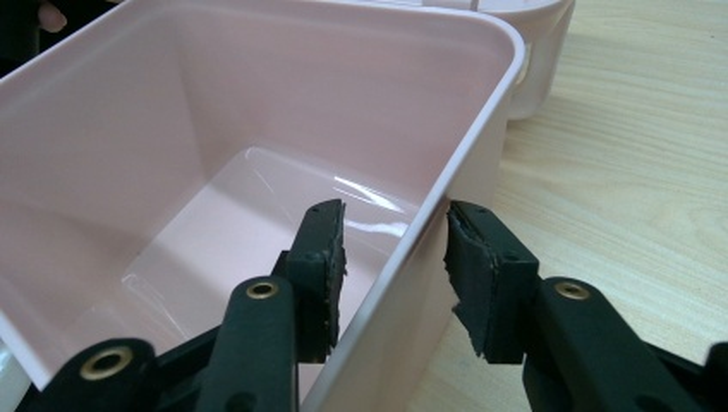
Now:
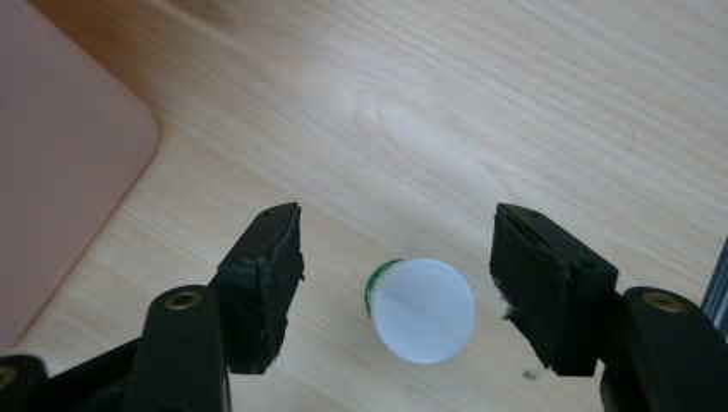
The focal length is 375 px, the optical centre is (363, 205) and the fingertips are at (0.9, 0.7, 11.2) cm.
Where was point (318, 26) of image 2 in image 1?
[620, 158]
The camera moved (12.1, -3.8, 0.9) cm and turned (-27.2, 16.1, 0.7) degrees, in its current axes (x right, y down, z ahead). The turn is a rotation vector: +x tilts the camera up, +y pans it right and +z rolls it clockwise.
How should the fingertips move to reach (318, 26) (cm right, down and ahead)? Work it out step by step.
Match in image 1: (620, 158)
Lens distortion: small
Corrected for the turn = (620, 158) rotated by (27.2, -16.1, -0.7) degrees = (515, -31)
Disparity in x = 515 - 318 = 197 px
Pixels from centre = 515 - 363 = 152 px
Depth = (focal length × move right - pixels from centre × move ahead) / disparity = (375 × 12.1 - 152 × 0.9) / 197 = (4537.5 - 136.8) / 197 = 4400.7 / 197 = 22.3 cm
Right of the camera = (x - centre x) × depth / focal length = (318 - 363) × 22.3 / 375 = -2.7 cm
Down from the camera = (y - centre y) × depth / focal length = (26 - 205) × 22.3 / 375 = -10.6 cm
From the fingertips = (right, down, depth) - fingertips = (-2.7, -10.6, 22.3) - (0.9, 0.7, 11.2) = (-3.6, -11.3, 11.1) cm
Between the fingers? no
